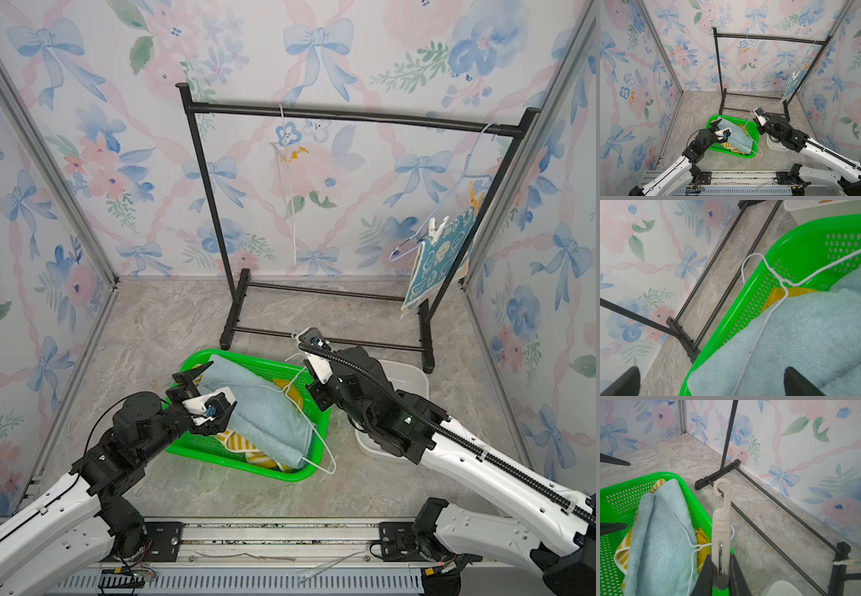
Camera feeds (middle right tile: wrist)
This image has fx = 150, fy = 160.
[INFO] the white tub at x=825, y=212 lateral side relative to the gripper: right
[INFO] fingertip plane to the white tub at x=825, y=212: 256 millimeters
